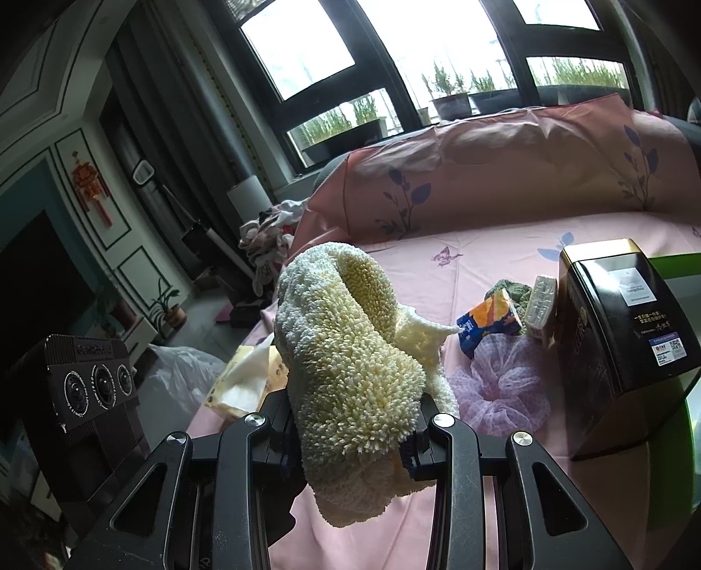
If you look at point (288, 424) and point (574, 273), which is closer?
point (288, 424)

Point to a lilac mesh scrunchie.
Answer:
[500, 386]

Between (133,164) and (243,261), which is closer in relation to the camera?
(243,261)

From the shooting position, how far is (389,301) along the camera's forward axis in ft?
0.391

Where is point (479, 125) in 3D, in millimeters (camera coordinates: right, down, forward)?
(299, -398, 468)

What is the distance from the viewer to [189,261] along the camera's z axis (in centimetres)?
222.1

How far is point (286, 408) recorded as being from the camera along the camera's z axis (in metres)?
0.089

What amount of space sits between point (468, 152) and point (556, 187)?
20.7 cm

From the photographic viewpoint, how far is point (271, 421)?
0.271ft

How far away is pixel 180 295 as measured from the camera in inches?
85.43

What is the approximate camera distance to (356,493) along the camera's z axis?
0.078 metres

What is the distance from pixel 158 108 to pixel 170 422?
1.807m

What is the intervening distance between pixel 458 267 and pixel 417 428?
0.396 metres

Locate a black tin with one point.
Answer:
(622,338)

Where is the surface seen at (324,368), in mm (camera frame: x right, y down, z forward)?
(-7, 20, 77)

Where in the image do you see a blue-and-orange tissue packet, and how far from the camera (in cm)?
(489, 325), 26.4 cm

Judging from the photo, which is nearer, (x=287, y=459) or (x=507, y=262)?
(x=287, y=459)

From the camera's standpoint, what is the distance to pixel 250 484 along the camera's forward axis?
0.174 ft

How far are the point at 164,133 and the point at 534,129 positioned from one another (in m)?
1.764

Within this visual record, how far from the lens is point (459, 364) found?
290 mm
